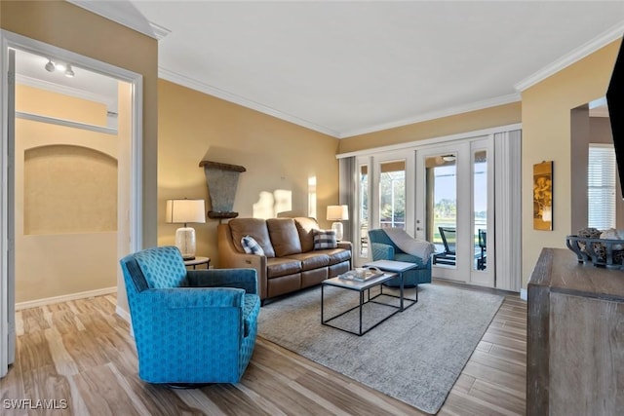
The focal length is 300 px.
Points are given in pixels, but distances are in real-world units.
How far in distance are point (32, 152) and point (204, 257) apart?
2490 mm

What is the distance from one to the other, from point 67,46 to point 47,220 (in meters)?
2.50

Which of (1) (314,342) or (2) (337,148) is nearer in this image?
(1) (314,342)

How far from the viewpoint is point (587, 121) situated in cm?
329

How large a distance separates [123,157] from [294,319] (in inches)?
97.3

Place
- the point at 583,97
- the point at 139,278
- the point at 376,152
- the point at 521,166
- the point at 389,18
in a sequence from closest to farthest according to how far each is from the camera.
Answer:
1. the point at 139,278
2. the point at 389,18
3. the point at 583,97
4. the point at 521,166
5. the point at 376,152

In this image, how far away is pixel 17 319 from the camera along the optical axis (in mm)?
3105

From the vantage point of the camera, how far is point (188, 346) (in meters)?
1.91

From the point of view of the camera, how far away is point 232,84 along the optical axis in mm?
3984

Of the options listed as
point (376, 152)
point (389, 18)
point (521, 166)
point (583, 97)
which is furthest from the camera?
point (376, 152)

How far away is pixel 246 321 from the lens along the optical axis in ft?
6.89

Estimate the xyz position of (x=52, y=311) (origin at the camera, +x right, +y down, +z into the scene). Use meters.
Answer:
(-2.95, 1.17, 3.37)

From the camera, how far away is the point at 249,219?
4.25 m

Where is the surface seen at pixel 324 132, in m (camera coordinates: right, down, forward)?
(0.25, -1.55, 6.04)

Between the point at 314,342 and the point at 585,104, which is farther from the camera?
the point at 585,104

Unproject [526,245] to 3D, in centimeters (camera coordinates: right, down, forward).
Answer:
(275, 48, 381)

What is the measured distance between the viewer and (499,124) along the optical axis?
4.43m

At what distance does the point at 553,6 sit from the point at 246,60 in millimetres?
2853

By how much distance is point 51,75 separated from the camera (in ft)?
11.8

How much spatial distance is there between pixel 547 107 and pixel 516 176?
1.01 metres

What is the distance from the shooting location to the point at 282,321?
3109mm

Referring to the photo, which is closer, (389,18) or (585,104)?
(389,18)

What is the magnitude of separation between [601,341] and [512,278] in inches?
156
